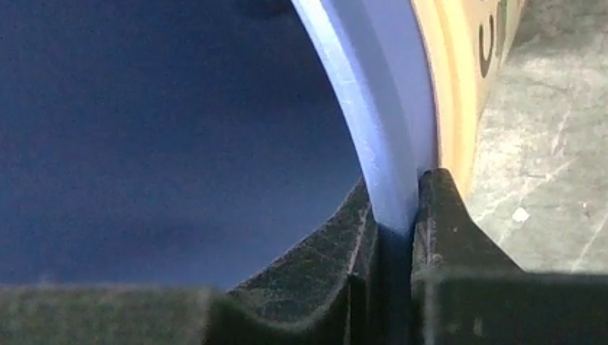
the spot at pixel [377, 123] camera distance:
4.0 in
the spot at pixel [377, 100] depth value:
4.0 in
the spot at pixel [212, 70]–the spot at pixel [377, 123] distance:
6.9 in
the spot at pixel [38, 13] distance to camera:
9.9 in
